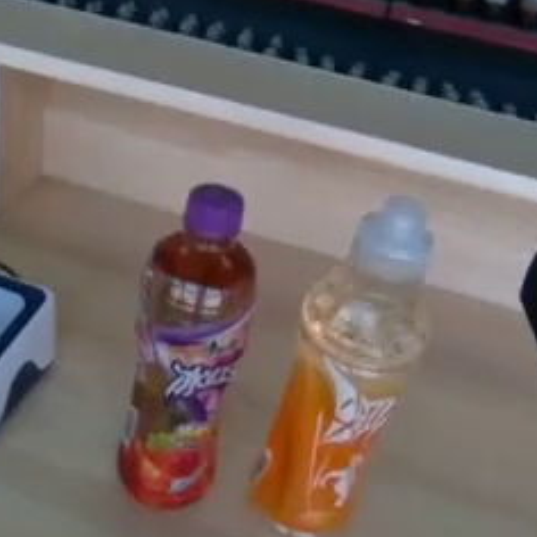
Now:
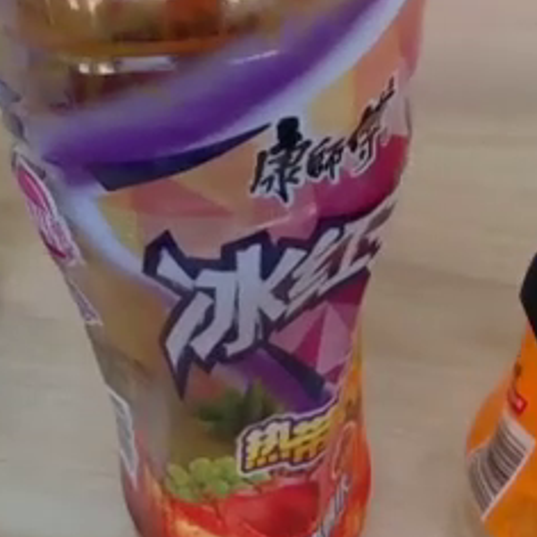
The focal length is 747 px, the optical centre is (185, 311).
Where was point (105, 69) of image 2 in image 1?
[177, 319]
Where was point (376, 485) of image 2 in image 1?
[217, 471]
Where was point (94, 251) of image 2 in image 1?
[156, 358]
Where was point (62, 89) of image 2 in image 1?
[165, 320]
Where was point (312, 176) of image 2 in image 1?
[217, 352]
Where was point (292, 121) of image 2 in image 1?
[215, 340]
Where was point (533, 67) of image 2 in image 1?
hidden
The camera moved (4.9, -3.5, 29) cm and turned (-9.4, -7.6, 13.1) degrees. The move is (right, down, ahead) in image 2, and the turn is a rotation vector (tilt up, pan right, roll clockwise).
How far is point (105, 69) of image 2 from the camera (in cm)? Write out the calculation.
In image 1: (177, 319)
Lens distortion: small
Without the rotation = (177, 319) rotated by (9.4, 7.6, -13.1) degrees = (264, 186)
Disparity in x = 264 - 105 = 159 px
Pixels from centre = 264 - 185 = 79 px
Depth = (focal length * move right - pixels from centre * move ahead) / disparity = (747 * 4.9 - 79 * 29) / 159 = (3660.3 - 2291) / 159 = 1369.3 / 159 = 8.6 cm
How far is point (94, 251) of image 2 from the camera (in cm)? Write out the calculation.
In image 1: (156, 358)
Lens distortion: small
Without the rotation = (156, 358) rotated by (9.4, 7.6, -13.1) degrees = (252, 230)
Disparity in x = 252 - 94 = 158 px
Pixels from centre = 252 - 185 = 67 px
Depth = (focal length * move right - pixels from centre * move ahead) / disparity = (747 * 4.9 - 67 * 29) / 158 = (3660.3 - 1943) / 158 = 1717.3 / 158 = 10.9 cm
